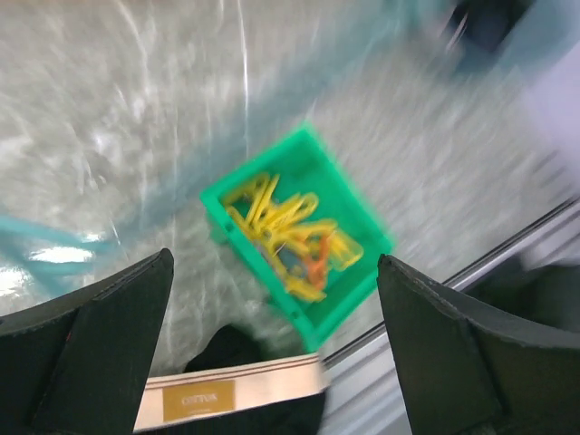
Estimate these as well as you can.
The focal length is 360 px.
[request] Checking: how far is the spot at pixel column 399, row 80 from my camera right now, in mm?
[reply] 478 mm
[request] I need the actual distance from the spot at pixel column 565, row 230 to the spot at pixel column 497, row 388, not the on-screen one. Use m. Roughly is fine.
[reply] 0.62 m
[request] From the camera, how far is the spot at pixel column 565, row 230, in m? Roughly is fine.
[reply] 0.54 m
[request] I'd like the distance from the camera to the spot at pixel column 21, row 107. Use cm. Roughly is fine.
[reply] 31 cm
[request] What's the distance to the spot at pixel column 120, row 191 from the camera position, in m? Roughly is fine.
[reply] 0.33 m
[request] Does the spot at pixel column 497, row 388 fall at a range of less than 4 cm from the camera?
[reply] no
